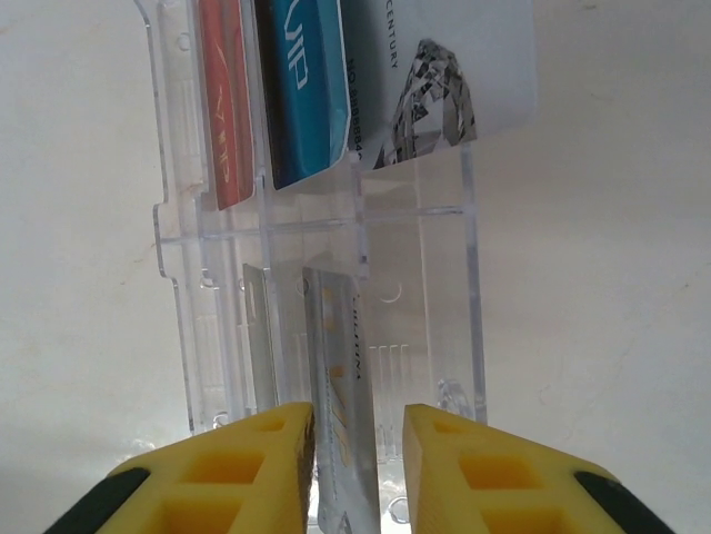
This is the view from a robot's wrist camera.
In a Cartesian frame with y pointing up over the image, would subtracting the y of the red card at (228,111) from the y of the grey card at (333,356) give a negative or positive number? negative
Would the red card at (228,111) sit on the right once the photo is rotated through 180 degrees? yes
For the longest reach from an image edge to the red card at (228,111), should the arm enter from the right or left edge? right
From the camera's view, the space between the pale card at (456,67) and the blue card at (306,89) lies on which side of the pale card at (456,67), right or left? left
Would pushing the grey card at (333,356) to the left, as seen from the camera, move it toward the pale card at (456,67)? no
